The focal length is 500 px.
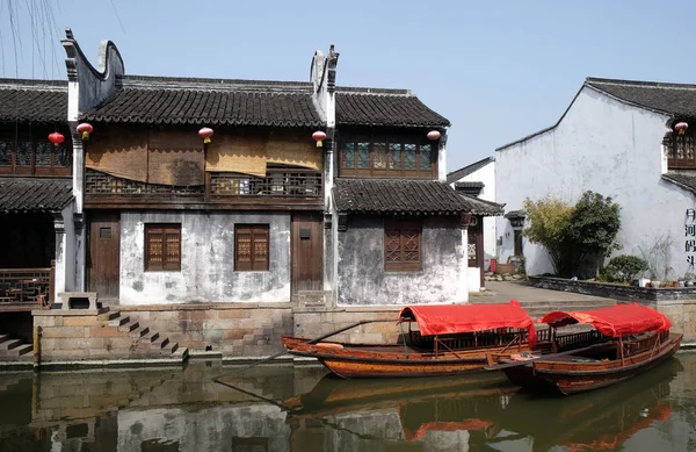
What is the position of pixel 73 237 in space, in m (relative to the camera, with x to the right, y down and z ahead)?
(-6.98, 0.30, 12.60)

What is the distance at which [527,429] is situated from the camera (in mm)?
8391

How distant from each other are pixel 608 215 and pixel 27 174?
1824 cm

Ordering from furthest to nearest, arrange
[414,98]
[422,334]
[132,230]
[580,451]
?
[414,98] → [132,230] → [422,334] → [580,451]

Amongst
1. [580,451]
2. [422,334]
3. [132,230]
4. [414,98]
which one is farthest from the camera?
[414,98]

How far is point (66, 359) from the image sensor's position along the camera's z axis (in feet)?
37.3

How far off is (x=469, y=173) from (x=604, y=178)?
8516 mm

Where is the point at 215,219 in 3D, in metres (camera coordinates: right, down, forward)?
(-3.56, -0.19, 13.28)

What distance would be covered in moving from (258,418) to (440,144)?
359 inches

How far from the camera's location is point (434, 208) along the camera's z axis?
12859 millimetres

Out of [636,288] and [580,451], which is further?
[636,288]

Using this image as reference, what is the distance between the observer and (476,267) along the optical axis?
17.0 m

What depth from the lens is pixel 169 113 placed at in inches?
517

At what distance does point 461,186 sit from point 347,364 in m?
11.4

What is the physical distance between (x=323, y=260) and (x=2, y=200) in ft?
26.2

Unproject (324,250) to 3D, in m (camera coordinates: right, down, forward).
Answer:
(-0.66, 0.68, 13.79)

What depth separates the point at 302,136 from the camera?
45.0 ft

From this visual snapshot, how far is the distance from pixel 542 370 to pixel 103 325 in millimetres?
9537

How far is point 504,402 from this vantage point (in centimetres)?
961

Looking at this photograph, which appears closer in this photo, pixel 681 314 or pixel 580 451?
pixel 580 451

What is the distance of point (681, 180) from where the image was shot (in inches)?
613

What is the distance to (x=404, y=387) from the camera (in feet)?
34.5
